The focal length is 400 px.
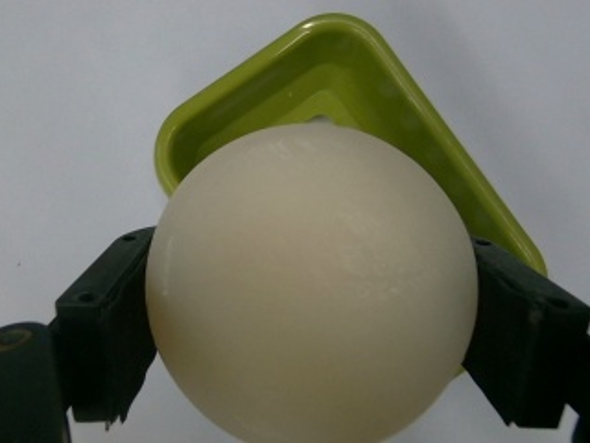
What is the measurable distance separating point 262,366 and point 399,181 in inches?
1.64

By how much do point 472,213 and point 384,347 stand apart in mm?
95

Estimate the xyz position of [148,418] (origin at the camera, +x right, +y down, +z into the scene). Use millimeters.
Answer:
(-63, 85, 167)

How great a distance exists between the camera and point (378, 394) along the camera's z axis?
73mm

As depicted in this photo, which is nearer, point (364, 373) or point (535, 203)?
point (364, 373)

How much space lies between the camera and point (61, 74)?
6.81 inches

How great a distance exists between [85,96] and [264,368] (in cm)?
15.8

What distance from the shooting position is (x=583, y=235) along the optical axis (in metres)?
0.17

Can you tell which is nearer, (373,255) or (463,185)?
(373,255)

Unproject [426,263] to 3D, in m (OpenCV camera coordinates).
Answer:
(0.023, 0.007, 0.074)

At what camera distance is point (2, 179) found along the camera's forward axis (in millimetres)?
171

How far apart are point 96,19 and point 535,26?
191mm

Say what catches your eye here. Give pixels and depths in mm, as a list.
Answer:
- smooth cream-white ball (312,285): 71 mm
- green tray (384,102): 153 mm

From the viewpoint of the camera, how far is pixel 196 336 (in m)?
0.07

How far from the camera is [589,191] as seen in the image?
175 mm

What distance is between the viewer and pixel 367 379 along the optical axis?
7.2 cm

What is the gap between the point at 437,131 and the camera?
0.465ft

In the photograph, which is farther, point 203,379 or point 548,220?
point 548,220
